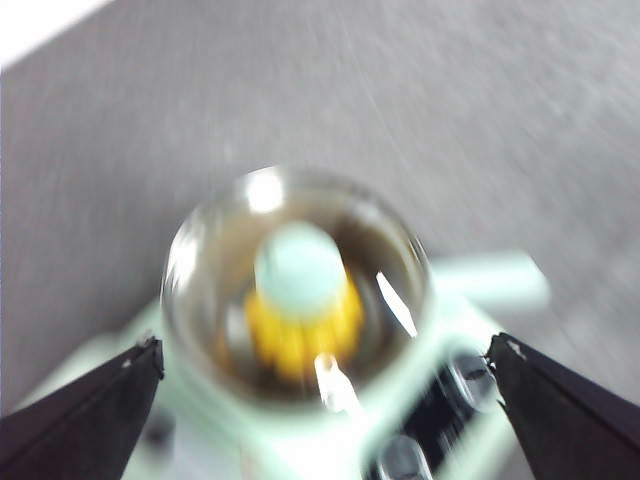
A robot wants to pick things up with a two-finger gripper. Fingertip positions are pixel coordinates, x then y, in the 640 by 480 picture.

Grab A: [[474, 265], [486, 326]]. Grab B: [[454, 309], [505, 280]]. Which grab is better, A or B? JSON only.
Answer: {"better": "A", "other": "too_narrow"}

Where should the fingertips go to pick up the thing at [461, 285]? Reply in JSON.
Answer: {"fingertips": [[469, 265], [487, 325]]}

